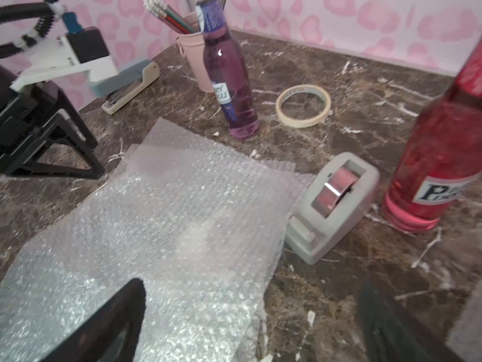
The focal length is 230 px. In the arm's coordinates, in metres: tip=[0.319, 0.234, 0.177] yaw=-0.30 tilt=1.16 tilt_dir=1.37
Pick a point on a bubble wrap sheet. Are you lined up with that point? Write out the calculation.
Bubble wrap sheet: at (181, 224)
Where the gripper would land if lowered vertically: (289, 332)
Offset right in the picture ≈ -0.136 m
Offset up in the picture ≈ 0.115 m
Picture right, in the arm's axes = (cos(yaw), sin(yaw)) = (cos(-0.30), sin(-0.30)) = (0.955, -0.296)
Picture up, in the arm's axes = (-sin(yaw), cos(yaw)) = (0.296, 0.955)
Move = offset right * picture right + offset up * picture up = -0.136 * (0.955, -0.296) + 0.115 * (0.296, 0.955) = (-0.096, 0.150) m
New position = tip + move = (0.319, 0.234) + (-0.096, 0.150) = (0.223, 0.384) m
Length of the move = sqrt((-0.096)^2 + 0.150^2) = 0.178 m
Lined up (within 0.02 m)? 0.178 >= 0.02, so no
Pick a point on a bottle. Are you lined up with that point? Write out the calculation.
Bottle: at (222, 54)
Where the gripper would land if lowered vertically: (289, 332)
Offset right in the picture ≈ -0.044 m
Offset up in the picture ≈ 0.250 m
Picture right, in the arm's axes = (cos(yaw), sin(yaw)) = (cos(-0.30), sin(-0.30)) = (0.955, -0.296)
Picture up, in the arm's axes = (-sin(yaw), cos(yaw)) = (0.296, 0.955)
Move = offset right * picture right + offset up * picture up = -0.044 * (0.955, -0.296) + 0.250 * (0.296, 0.955) = (0.032, 0.252) m
New position = tip + move = (0.319, 0.234) + (0.032, 0.252) = (0.351, 0.486) m
Length of the move = sqrt(0.032^2 + 0.252^2) = 0.254 m
Lined up (within 0.02 m)? 0.254 >= 0.02, so no
